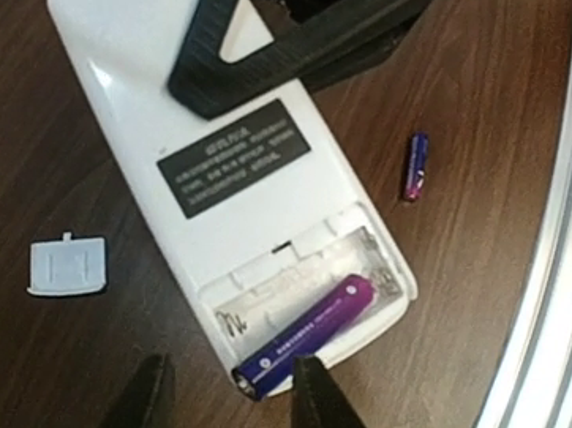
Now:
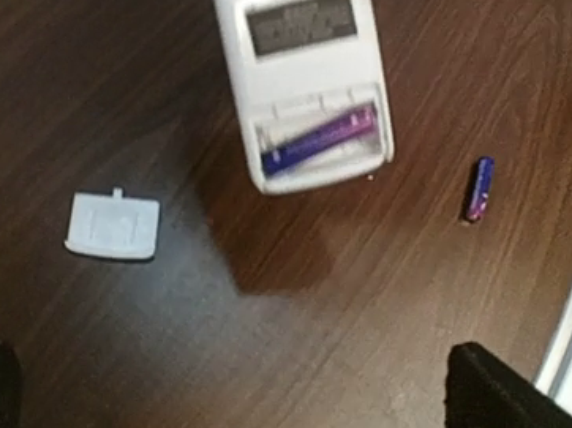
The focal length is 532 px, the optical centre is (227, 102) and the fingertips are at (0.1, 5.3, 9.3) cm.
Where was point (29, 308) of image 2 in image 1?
[8, 352]
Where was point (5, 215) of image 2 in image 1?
out of view
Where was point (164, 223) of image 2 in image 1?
[111, 256]
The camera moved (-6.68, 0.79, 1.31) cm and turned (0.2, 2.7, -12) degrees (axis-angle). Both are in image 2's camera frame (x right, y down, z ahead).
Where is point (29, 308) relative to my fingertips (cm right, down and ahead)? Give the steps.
In image 1: (8, 352)
Lens distortion: too large to triangulate
Depth ≈ 26.1 cm
Right of the camera ≈ -10.8 cm
Down from the camera ≈ 11.2 cm
Offset = (right, down, depth) - fingertips = (-10.8, 11.2, 26.1) - (0.1, 5.3, 9.3) = (-10.9, 5.9, 16.8) cm
Between the fingers? no
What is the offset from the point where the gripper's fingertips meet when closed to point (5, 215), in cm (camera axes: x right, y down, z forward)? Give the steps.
In image 1: out of view, so can't triangulate
Depth ≈ 28.7 cm
Right of the camera ≈ -12.9 cm
Down from the camera ≈ 6.6 cm
Offset = (right, down, depth) - fingertips = (-12.9, 6.6, 28.7) - (0.1, 5.3, 9.3) = (-13.0, 1.3, 19.4) cm
Between the fingers? no
